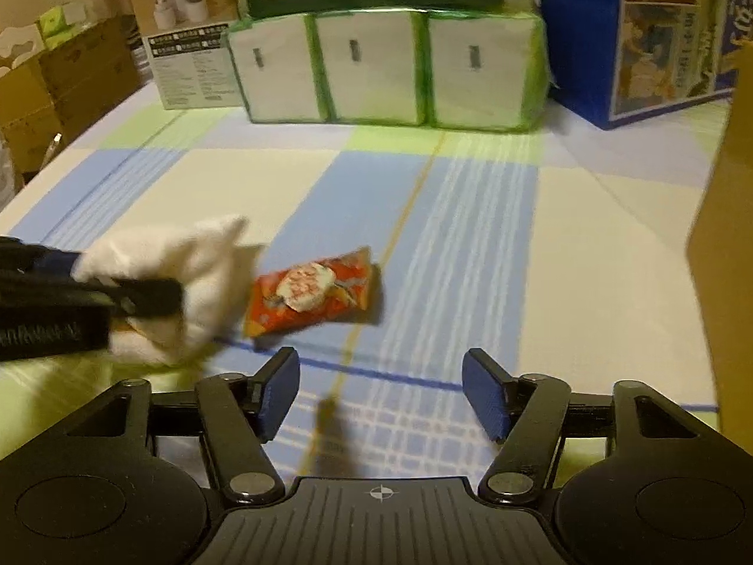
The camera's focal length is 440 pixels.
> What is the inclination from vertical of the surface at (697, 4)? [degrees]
3°.
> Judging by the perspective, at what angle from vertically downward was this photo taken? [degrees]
42°.
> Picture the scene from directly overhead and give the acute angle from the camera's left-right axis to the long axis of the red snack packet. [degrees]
11°.
